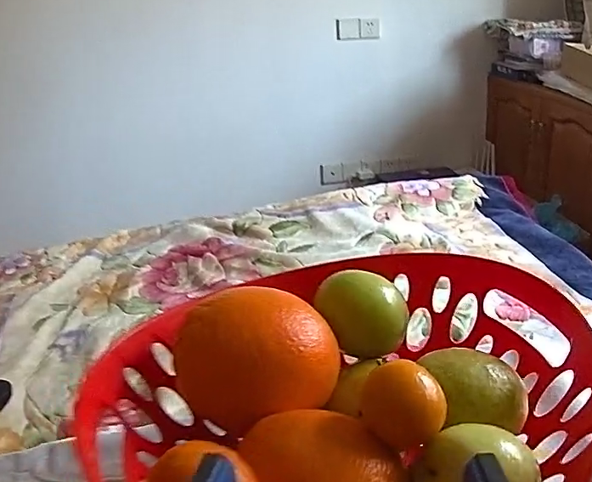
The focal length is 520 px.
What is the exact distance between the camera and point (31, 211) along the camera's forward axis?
189.7cm

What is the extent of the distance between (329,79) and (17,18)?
4.000 feet

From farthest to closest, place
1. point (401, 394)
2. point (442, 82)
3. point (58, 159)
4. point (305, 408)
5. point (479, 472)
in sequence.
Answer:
point (442, 82) → point (58, 159) → point (305, 408) → point (401, 394) → point (479, 472)

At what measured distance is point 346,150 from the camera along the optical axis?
6.915ft

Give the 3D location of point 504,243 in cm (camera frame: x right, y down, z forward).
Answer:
(46.8, -0.4, 111.9)

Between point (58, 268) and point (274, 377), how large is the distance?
1054 mm

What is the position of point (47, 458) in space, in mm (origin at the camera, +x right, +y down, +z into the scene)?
(-171, 136, 299)

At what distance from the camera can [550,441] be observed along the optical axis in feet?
0.703

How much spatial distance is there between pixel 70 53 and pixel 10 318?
1.164 metres

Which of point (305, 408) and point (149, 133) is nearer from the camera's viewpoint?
point (305, 408)

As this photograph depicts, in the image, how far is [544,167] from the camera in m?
1.824

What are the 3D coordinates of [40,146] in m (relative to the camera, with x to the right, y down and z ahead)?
(-0.973, -0.390, 1.807)

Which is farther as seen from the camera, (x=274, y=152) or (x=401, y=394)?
(x=274, y=152)

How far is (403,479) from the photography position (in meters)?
0.195

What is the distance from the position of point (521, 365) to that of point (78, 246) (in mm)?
1185

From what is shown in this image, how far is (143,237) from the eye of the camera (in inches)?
50.17

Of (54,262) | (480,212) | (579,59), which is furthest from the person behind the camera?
(579,59)

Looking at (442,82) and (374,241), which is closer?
(374,241)

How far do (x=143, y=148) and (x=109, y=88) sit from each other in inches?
10.63

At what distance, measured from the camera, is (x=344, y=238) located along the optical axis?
1.189 metres

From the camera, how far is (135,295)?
1029mm

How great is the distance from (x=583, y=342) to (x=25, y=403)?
80.2cm

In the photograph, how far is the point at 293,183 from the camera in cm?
212.0
